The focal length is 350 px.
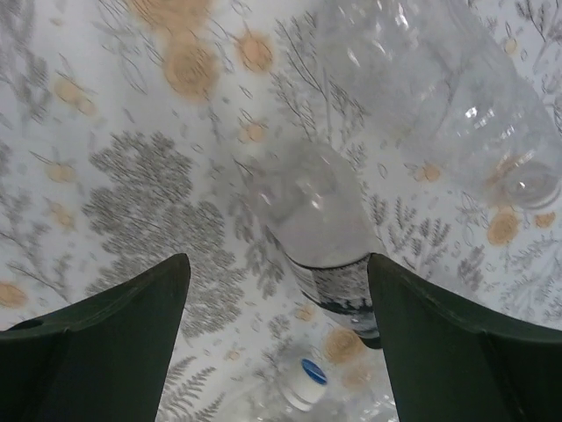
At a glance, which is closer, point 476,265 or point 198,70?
point 198,70

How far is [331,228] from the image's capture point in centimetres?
18.8

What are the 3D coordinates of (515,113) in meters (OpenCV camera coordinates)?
(0.167, -0.072, 0.243)

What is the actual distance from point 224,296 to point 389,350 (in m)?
0.158

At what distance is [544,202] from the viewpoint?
27.6 cm

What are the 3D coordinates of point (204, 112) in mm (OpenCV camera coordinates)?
(-46, -61, 205)

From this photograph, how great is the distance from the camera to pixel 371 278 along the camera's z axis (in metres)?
0.139

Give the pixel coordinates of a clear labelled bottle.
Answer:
(320,220)

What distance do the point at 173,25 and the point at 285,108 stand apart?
0.253ft

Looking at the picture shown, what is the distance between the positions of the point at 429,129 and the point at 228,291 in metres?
0.182

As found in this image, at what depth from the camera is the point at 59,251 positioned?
0.220m

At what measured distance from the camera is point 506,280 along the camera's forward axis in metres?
0.299

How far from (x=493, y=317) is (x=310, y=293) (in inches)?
5.59

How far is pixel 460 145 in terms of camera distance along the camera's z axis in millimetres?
244

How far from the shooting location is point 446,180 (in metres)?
0.252

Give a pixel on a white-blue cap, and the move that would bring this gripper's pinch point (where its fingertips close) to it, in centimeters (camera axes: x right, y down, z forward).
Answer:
(303, 382), offset (1.7, 10.2, 9.9)

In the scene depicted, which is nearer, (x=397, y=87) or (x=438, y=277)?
(x=397, y=87)

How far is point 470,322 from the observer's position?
2.92 inches

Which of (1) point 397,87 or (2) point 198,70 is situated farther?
(1) point 397,87
